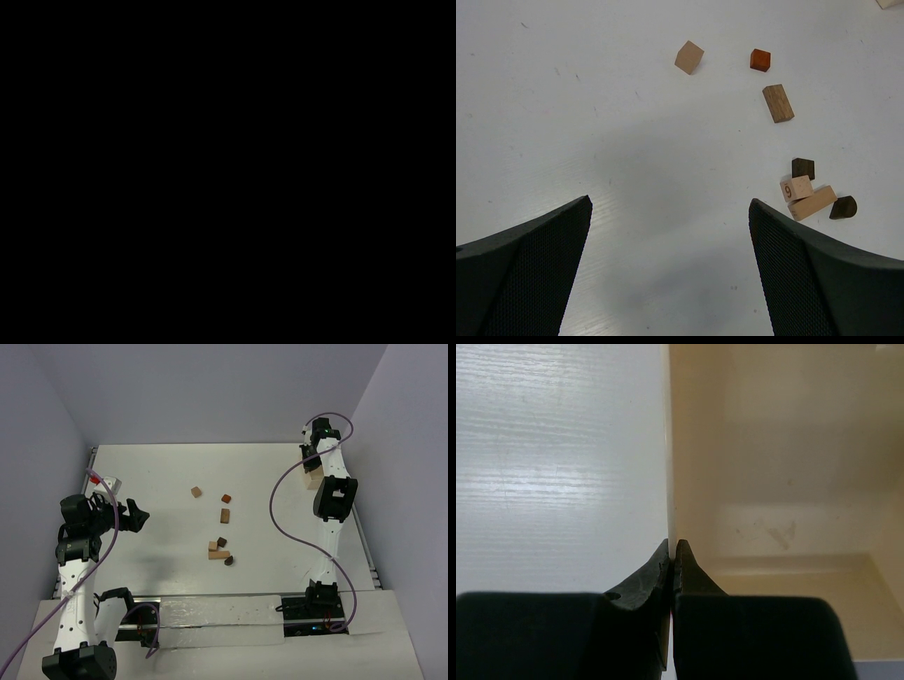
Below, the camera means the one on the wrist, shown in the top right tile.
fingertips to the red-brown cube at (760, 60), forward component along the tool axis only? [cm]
Around 34.3 centimetres forward.
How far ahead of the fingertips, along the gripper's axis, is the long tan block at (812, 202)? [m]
It's 0.137 metres.
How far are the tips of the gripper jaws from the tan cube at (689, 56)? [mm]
Something like 317 millimetres.
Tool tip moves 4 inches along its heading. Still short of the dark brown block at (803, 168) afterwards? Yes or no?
yes
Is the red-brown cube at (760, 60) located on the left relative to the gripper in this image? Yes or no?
no
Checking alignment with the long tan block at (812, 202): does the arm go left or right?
I'd say right.
